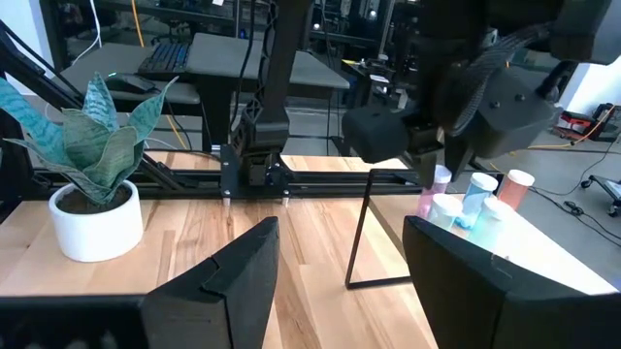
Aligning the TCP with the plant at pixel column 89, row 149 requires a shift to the left.
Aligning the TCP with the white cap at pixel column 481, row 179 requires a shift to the right.
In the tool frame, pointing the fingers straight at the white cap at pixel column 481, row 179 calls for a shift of 17.2 centimetres to the right and 7.2 centimetres down.
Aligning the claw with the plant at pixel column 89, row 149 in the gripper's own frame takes 26.0 centimetres to the left and 3.9 centimetres down.
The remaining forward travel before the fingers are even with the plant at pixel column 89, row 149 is 23.3 centimetres.
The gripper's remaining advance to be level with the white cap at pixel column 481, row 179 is 22.7 centimetres.
